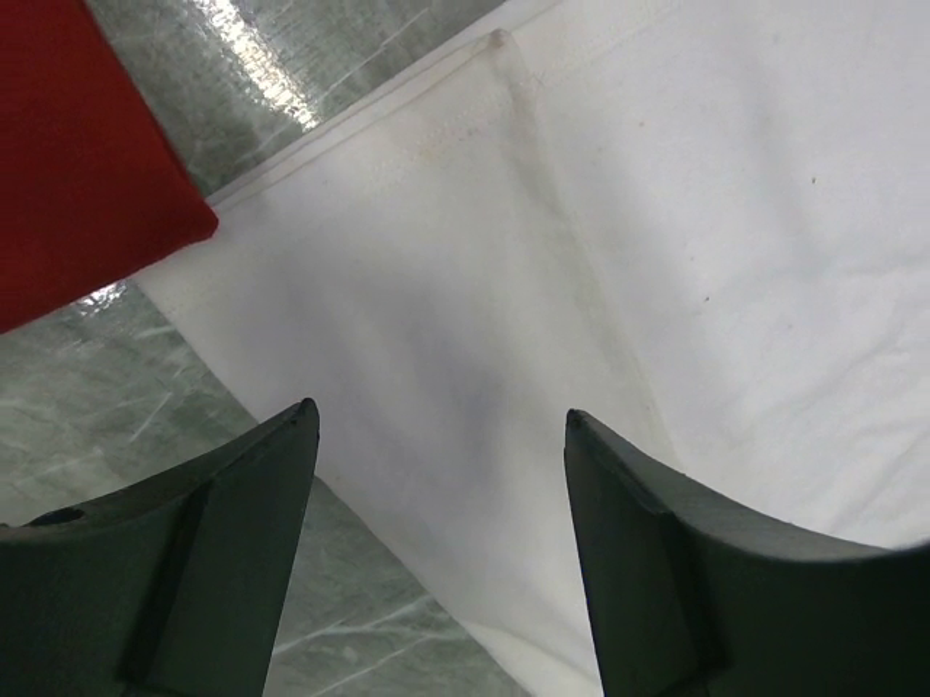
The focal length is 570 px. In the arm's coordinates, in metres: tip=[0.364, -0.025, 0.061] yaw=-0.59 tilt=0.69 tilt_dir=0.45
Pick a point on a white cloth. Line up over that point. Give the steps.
White cloth: pixel (641, 214)
Going straight down, the gripper lands at: (390, 363)
Gap right in the picture ≈ 0.094 m
Gap up in the picture ≈ 0.048 m
Picture right, in the arm's axes = (cos(yaw), sin(yaw)) = (cos(-0.59), sin(-0.59)) = (0.831, -0.556)
Picture up, in the arm's axes = (-sin(yaw), cos(yaw)) = (0.556, 0.831)
Move = gap right × picture right + gap up × picture up = 0.094 × (0.831, -0.556) + 0.048 × (0.556, 0.831) = (0.105, -0.012) m
Goal = tip + move = (0.364, -0.025) + (0.105, -0.012) = (0.469, -0.037) m
Length of the move = √(0.105² + (-0.012)²) = 0.106 m
Lined up before moving (within 0.02 m)? 0.106 ≥ 0.02, so no
